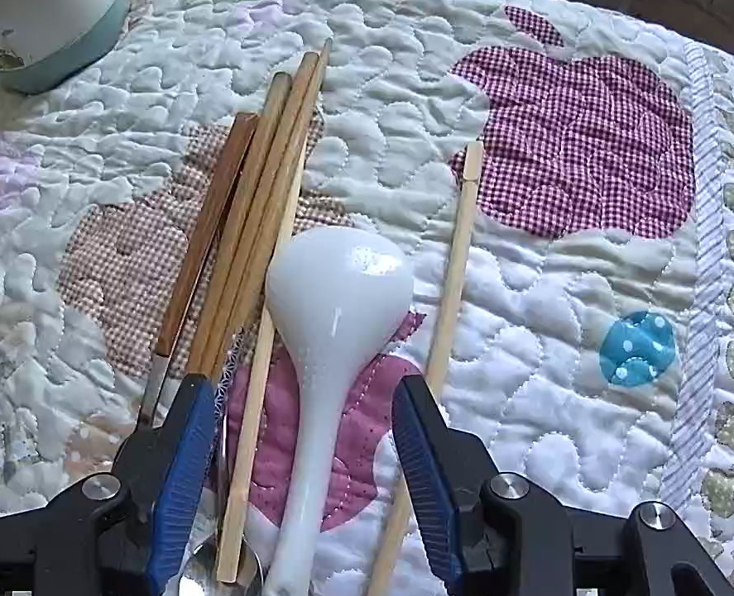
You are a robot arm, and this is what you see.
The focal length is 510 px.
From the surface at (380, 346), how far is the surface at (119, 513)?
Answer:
Around 12.1 centimeters
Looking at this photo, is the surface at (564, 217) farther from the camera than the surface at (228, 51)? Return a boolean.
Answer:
False
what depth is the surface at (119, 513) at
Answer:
Around 7.0 centimeters
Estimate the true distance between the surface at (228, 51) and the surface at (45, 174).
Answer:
Around 12.0 centimeters
